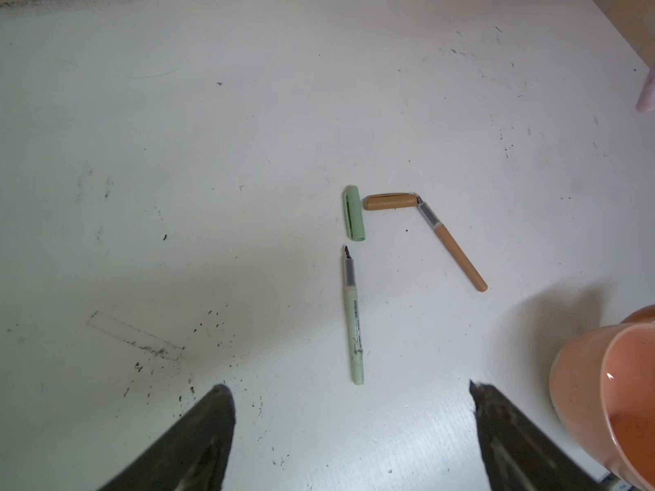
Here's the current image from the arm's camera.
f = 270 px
<question>What's the lateral misalignment of the brown pen @ [439, 229] relative to the jaws, in cm?</question>
<answer>9.6 cm right</answer>
<question>Would you say the green cap is less than 50 cm from the gripper's fingertips?</question>
<answer>yep</answer>
<question>Give the horizontal offset in the image from the fingertips to the green pen @ [349, 290]. Give it in cm.</question>
<answer>0.4 cm left</answer>
<question>Along the approach direction, how far must the gripper still advance to reach the brown pen @ [439, 229], in cm?</question>
<answer>21.6 cm</answer>
<question>Along the approach vector, what's the offset from the TCP to the green pen @ [349, 290], in cm?</question>
<answer>16.4 cm</answer>
